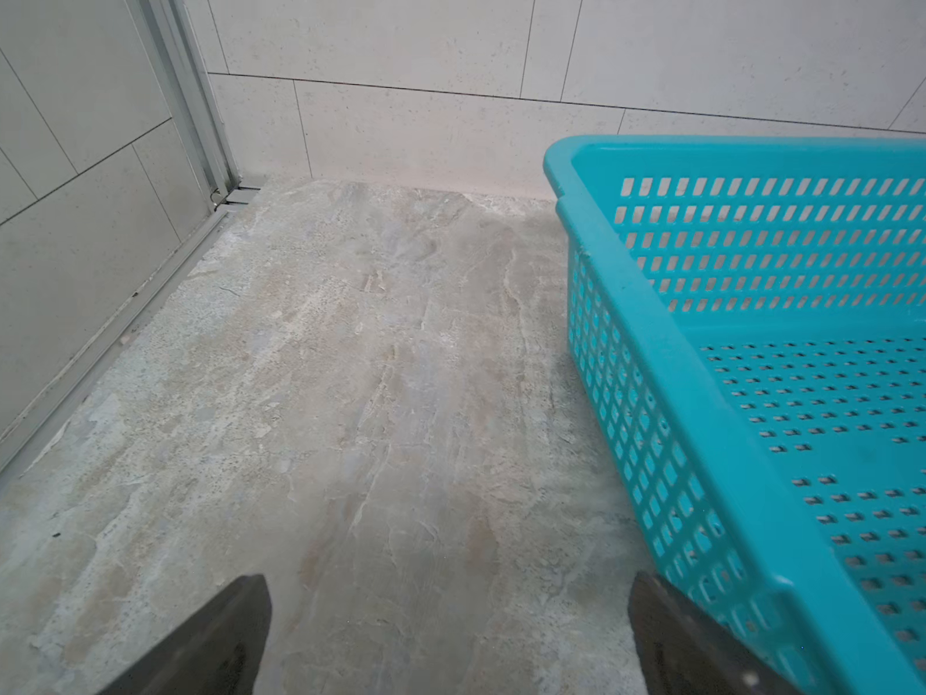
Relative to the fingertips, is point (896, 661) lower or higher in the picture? lower
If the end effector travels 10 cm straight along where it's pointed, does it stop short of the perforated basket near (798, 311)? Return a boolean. true
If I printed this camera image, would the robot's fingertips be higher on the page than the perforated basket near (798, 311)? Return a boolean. false
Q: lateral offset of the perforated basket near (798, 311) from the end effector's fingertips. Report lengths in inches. 8.9 in to the right
